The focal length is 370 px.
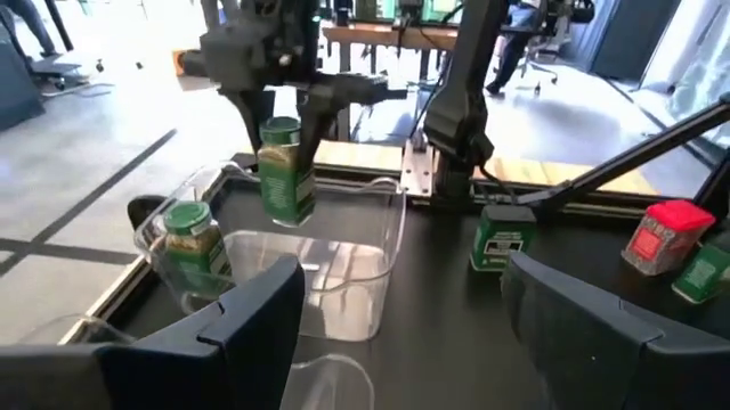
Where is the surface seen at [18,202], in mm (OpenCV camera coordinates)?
(-1833, -35, 1916)

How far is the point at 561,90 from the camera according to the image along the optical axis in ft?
11.290

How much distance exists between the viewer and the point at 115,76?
3456 mm

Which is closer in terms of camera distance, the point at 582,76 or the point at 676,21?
the point at 676,21

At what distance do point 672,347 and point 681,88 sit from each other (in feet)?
11.735

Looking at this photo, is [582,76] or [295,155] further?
[582,76]

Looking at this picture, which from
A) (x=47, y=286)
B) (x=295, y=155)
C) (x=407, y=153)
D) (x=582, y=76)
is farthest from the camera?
(x=582, y=76)

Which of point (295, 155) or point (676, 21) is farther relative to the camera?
point (676, 21)

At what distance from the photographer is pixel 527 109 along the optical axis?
9.985 ft

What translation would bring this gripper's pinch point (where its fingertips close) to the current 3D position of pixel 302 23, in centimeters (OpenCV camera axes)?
(-6.0, -16.1, 17.2)

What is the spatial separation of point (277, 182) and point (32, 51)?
4.421 metres

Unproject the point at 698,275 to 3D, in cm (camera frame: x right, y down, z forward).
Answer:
(38.1, 7.6, 42.1)

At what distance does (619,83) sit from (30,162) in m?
4.873

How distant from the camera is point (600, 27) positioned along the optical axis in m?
3.398

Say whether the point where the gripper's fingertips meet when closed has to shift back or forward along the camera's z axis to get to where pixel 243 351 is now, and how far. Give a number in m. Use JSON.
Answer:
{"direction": "back", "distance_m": 0.044}

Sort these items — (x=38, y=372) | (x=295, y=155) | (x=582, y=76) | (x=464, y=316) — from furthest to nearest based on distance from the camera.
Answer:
(x=582, y=76)
(x=464, y=316)
(x=295, y=155)
(x=38, y=372)

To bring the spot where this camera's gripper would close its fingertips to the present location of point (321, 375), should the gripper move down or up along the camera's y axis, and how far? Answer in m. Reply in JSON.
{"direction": "down", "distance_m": 0.140}

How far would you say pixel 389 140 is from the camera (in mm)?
2311

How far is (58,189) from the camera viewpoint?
200.9 centimetres

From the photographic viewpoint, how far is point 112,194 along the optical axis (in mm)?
1988

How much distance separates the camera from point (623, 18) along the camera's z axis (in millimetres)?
3277

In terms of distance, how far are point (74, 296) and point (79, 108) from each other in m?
2.162

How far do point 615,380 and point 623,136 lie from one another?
3234 millimetres

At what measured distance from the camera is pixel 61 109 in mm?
2851

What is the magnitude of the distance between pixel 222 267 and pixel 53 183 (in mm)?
2314

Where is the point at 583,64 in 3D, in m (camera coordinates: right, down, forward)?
(2.137, -1.438, 3.631)

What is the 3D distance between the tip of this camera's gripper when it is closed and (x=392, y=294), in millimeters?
337
